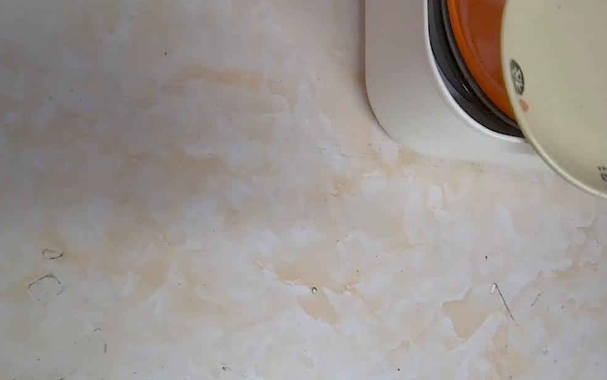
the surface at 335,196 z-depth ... 11 inches.
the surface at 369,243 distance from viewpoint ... 11 inches.
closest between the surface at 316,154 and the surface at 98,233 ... The surface at 98,233.
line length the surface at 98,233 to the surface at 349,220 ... 6 inches.
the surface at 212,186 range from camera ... 9 inches.
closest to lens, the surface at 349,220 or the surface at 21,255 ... The surface at 21,255.
